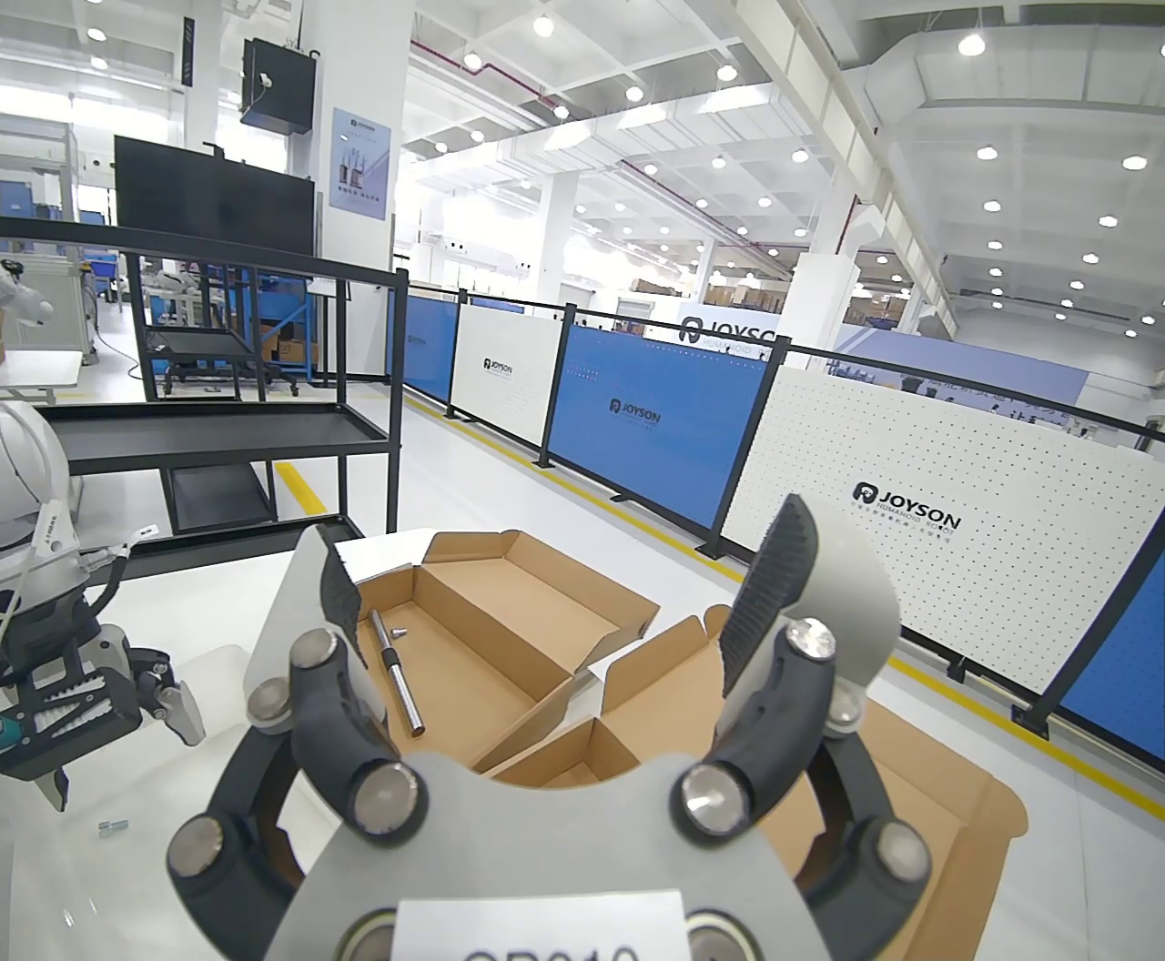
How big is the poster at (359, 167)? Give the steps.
Real size: about 54.6 cm
Edge pixels: (357, 213), (362, 118)
Size in pixels = sqrt((362 - 357)^2 + (213 - 118)^2) = 95 px
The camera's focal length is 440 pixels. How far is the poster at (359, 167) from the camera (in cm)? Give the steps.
Depth = focal length * real size / size in pixels = 440 * 54.6 / 95 = 252.9 cm
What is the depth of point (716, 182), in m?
4.838
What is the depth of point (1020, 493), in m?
1.278
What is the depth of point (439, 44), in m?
3.580
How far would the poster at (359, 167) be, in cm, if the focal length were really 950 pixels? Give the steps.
Depth = focal length * real size / size in pixels = 950 * 54.6 / 95 = 546.0 cm
